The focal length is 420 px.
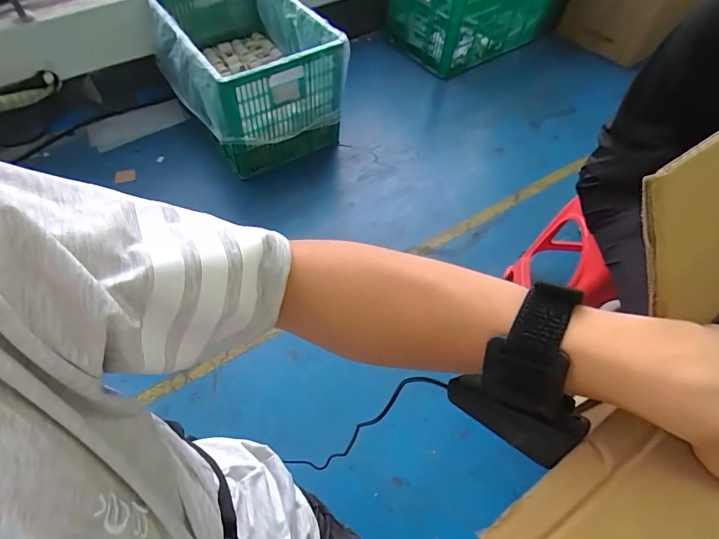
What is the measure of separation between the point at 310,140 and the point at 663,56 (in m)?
1.100

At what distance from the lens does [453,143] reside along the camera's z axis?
183.5 cm

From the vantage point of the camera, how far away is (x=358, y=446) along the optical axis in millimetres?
1059

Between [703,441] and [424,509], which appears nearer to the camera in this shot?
[703,441]

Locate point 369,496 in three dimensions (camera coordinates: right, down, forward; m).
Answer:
(0.021, 0.557, 1.008)

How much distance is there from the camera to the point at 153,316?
0.651ft

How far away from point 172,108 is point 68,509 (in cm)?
175.7

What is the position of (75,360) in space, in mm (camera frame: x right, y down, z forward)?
(-129, 41, 176)

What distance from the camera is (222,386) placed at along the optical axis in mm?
1112

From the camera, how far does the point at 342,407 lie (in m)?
1.091

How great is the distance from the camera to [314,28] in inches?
56.94

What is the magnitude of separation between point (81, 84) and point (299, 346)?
147.5 centimetres

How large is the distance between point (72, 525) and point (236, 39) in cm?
192.6

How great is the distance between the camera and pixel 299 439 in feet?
3.527

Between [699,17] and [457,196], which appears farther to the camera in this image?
[457,196]

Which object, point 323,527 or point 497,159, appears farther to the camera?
point 497,159

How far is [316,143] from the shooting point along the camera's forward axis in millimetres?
1614

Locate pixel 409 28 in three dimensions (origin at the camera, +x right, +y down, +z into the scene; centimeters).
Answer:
(22.8, -115.3, 207.9)

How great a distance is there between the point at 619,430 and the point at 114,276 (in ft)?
0.829

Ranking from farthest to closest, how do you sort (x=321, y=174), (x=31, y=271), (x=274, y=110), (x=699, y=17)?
(x=321, y=174) → (x=274, y=110) → (x=699, y=17) → (x=31, y=271)

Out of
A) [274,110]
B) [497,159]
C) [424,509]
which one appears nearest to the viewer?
[424,509]

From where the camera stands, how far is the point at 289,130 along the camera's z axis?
1.488 m

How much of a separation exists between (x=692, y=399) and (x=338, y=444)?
996mm
